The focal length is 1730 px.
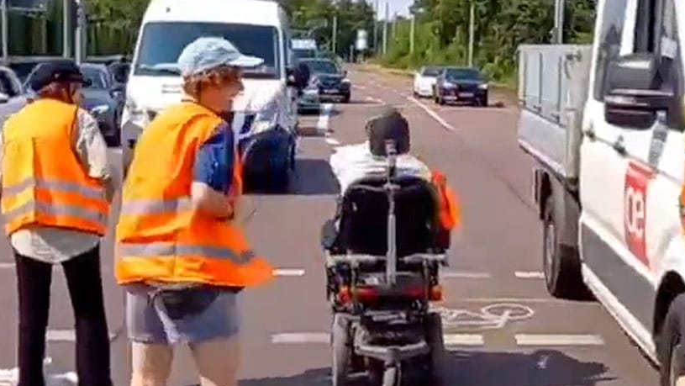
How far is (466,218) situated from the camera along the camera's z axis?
18.5m

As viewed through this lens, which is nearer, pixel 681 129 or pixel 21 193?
pixel 681 129

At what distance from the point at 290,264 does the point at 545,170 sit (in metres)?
3.25

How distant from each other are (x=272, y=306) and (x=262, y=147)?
32.1 ft

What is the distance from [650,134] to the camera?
292 inches

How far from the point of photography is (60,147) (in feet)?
27.8

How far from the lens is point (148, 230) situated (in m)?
6.14

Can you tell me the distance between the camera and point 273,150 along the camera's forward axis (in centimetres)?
2199

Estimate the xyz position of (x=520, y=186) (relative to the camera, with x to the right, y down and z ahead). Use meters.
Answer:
(2.38, -0.09, 23.14)

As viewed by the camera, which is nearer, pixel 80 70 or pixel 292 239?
pixel 80 70

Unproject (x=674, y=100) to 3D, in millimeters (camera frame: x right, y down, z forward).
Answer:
(1355, -381, 7024)

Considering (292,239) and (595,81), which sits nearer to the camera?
(595,81)

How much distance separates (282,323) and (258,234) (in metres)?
5.63

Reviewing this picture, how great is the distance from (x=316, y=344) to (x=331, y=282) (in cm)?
155

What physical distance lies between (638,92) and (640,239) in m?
0.95

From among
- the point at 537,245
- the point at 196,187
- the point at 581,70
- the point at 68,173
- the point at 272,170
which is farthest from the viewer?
the point at 272,170

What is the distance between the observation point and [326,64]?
6062cm

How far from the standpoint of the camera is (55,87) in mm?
8638

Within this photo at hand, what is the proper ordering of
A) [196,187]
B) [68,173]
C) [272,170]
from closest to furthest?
1. [196,187]
2. [68,173]
3. [272,170]

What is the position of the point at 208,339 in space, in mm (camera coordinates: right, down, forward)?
(-470, 514, 6129)

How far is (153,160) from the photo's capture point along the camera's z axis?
6178mm

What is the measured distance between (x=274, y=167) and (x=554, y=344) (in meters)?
12.1

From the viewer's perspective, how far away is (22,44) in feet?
209
